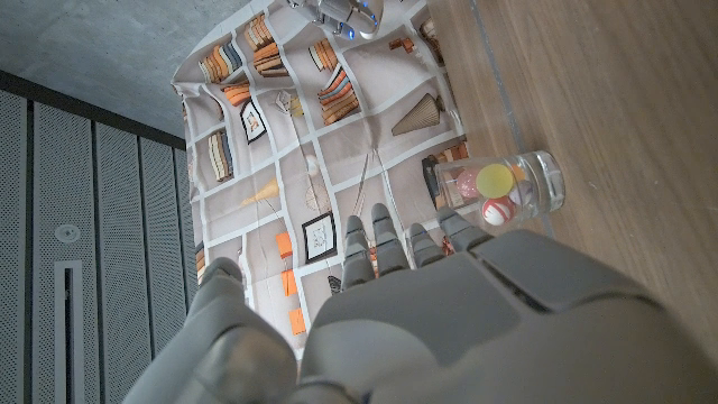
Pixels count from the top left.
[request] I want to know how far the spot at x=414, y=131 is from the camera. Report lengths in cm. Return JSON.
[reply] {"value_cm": 61.7}
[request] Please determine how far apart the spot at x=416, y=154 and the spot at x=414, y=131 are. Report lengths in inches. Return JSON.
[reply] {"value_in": 2.2}
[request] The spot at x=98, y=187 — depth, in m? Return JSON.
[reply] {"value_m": 1.176}
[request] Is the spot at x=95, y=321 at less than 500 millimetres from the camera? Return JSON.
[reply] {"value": false}
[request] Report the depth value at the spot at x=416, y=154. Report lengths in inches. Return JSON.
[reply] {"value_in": 23.7}
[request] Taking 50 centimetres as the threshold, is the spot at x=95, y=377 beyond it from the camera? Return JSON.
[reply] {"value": true}
